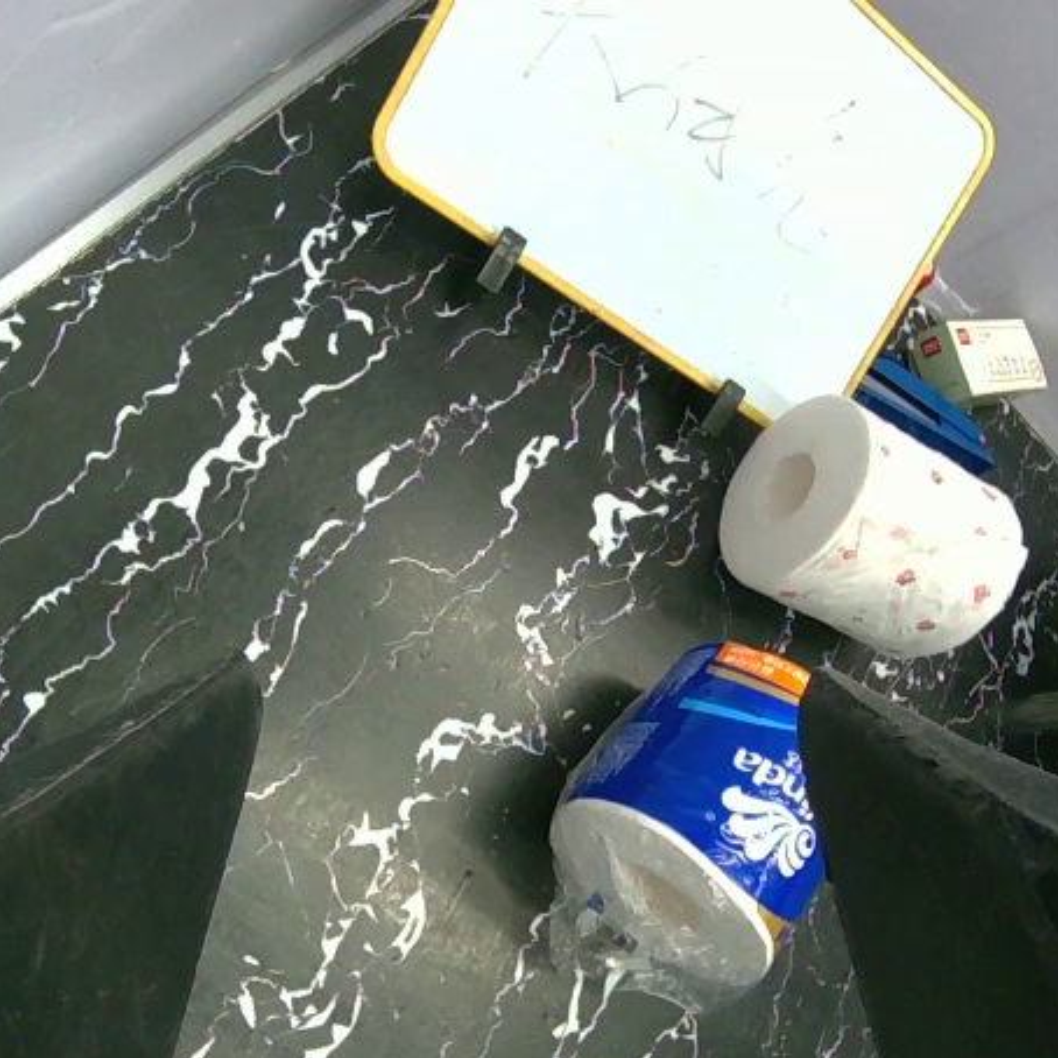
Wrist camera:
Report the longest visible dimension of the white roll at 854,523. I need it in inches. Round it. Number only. 6
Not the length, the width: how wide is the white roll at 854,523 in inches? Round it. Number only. 4
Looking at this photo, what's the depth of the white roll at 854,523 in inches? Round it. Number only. 17
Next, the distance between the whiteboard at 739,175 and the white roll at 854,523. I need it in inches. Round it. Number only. 8
